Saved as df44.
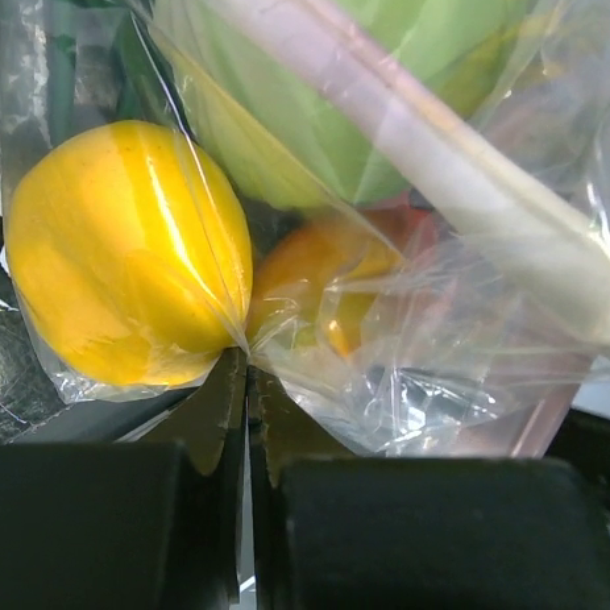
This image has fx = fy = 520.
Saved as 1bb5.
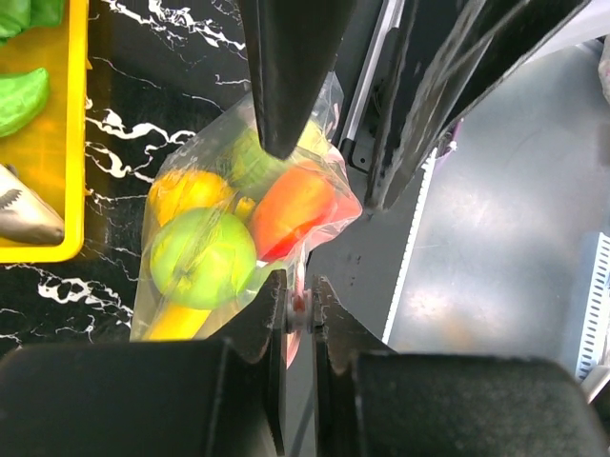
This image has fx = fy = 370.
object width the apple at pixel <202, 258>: 0.078 m.
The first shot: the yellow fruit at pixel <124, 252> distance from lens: 0.127 m.
